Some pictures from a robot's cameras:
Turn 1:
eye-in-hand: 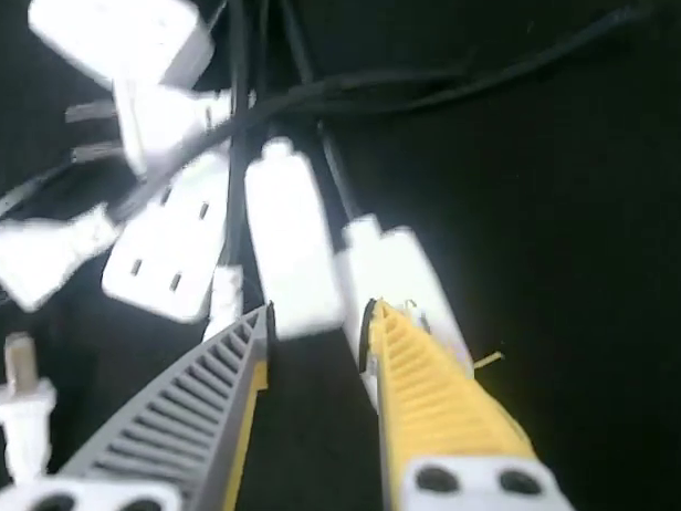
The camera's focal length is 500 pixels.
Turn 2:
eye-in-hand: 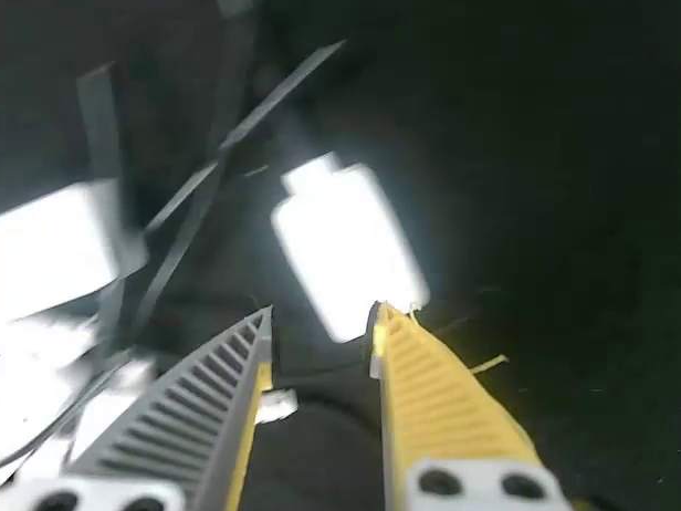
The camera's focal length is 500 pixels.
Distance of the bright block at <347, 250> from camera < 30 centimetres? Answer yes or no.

yes

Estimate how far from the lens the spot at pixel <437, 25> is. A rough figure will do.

The camera is 14 centimetres from the spot at pixel <437, 25>.

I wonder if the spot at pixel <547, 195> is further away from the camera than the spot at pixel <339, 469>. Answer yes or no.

no

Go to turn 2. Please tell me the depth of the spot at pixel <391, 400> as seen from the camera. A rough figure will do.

I'd say 10 centimetres.

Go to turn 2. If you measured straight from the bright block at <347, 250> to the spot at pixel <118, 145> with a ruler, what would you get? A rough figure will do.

My estimate is 8 centimetres.

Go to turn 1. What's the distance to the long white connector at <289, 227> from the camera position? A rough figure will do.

Roughly 15 centimetres.

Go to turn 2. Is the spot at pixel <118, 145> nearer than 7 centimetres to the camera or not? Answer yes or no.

no

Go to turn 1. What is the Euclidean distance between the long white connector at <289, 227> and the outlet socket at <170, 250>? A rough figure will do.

Around 4 centimetres.

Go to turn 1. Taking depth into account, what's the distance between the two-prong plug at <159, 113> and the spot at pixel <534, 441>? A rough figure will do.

About 15 centimetres apart.

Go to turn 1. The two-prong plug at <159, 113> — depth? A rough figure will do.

Maybe 15 centimetres.

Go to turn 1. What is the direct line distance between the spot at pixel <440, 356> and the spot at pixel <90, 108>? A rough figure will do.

I get 14 centimetres.

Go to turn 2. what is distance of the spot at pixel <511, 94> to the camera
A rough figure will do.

It's roughly 15 centimetres from the lens.

